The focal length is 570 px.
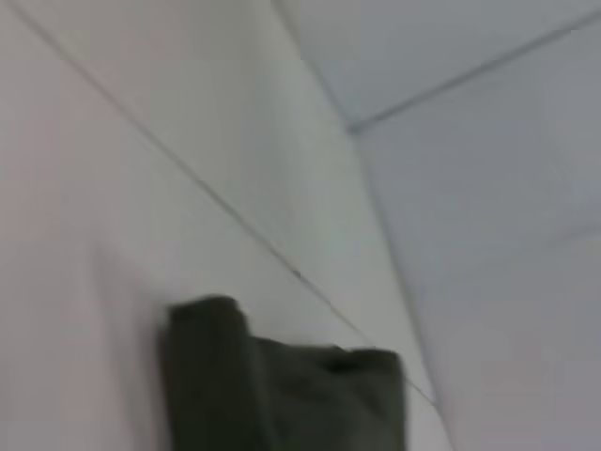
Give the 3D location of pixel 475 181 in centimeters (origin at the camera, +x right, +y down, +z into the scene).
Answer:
(31.2, -8.2, 98.7)

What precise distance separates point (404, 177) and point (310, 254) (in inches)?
21.11

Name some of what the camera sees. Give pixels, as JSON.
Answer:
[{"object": "shirt", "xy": [283, 396]}]

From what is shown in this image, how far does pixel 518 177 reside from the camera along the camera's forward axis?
95.3 cm

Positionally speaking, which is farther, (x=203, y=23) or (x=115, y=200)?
(x=203, y=23)

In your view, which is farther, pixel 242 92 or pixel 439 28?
pixel 439 28

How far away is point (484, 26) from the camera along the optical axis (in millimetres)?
1018

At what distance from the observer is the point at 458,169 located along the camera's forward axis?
3.321 ft

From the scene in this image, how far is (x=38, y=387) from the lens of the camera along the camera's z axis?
198mm

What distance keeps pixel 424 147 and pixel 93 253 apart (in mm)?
888

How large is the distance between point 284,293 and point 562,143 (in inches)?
27.03

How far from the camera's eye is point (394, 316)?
850 millimetres

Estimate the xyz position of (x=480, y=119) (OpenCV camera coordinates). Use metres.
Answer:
(0.334, -0.197, 1.032)

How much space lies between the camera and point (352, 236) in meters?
0.799

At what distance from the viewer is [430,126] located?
1.075m

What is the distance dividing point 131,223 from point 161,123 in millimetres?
105

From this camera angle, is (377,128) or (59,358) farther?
(377,128)

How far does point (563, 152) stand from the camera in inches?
36.83
